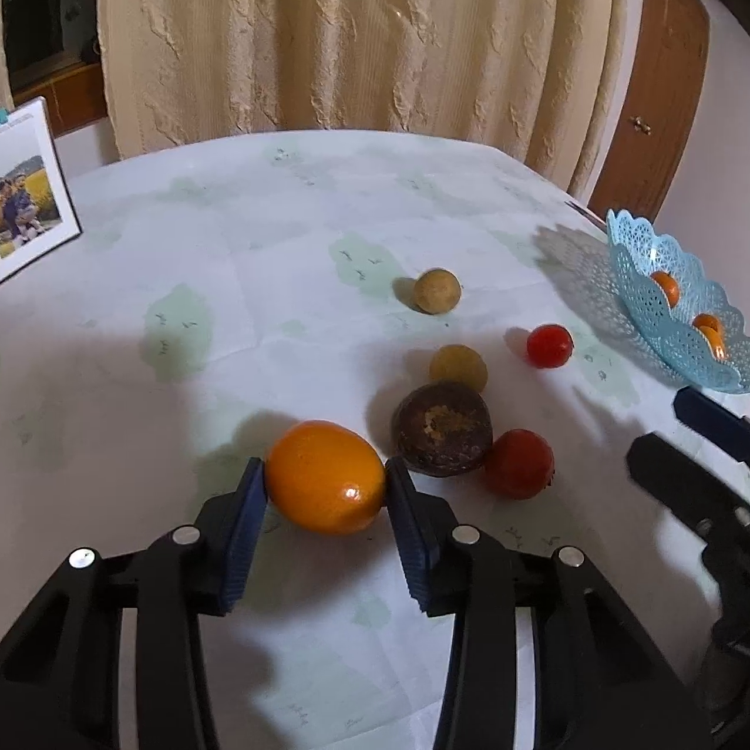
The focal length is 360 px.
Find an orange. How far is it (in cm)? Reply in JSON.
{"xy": [325, 484], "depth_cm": 10.2}
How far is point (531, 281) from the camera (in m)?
0.231
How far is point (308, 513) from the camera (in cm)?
10.2
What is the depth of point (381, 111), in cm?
54.1
